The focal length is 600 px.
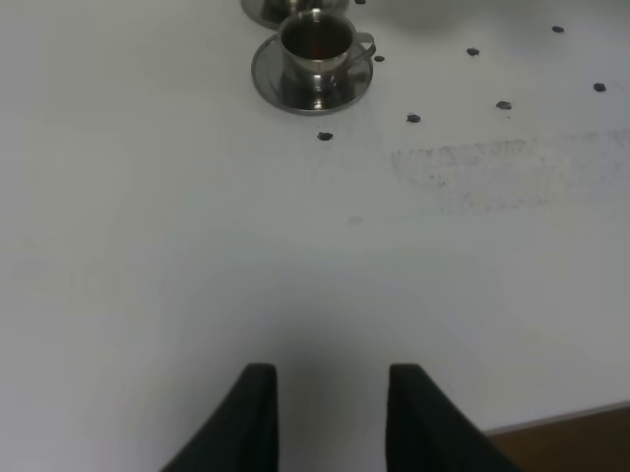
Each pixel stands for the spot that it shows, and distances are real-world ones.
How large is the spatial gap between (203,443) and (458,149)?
14.86 inches

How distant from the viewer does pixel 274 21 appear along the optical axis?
1.660 feet

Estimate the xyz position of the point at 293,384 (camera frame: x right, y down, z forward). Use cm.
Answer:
(-1.5, 8.0, 32.8)

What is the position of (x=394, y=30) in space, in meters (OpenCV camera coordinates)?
(0.063, -0.179, 0.514)

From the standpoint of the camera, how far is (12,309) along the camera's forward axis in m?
0.352

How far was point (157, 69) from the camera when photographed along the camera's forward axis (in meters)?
0.479

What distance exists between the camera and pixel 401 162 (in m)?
0.426

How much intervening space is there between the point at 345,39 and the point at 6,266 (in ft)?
0.909

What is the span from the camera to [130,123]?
0.443 meters

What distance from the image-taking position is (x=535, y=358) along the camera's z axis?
0.340m

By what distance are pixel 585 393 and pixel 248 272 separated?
0.668 ft

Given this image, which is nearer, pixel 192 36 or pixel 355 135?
pixel 355 135

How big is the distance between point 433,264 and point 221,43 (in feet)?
0.871

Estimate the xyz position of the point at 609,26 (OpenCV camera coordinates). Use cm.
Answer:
(25.1, -18.6, 52.3)

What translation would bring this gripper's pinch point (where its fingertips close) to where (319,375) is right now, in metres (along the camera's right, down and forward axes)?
(-0.004, 0.045, 0.208)

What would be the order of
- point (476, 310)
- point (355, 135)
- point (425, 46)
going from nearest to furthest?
point (476, 310)
point (355, 135)
point (425, 46)

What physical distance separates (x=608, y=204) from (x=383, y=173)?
0.153m

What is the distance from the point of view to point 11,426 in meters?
0.312

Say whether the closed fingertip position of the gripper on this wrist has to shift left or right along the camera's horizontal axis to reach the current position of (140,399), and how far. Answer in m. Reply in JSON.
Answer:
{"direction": "left", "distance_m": 0.100}

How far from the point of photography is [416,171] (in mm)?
421

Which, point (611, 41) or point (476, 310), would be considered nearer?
point (476, 310)

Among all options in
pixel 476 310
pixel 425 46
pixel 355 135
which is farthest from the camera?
pixel 425 46

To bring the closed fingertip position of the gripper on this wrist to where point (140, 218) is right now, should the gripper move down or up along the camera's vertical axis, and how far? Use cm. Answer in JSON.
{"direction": "up", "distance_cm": 4.4}

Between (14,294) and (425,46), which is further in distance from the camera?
(425,46)

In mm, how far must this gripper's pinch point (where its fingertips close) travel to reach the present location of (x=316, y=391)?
209

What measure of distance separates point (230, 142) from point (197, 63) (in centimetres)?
9.4

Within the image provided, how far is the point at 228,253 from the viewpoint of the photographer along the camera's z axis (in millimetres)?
378
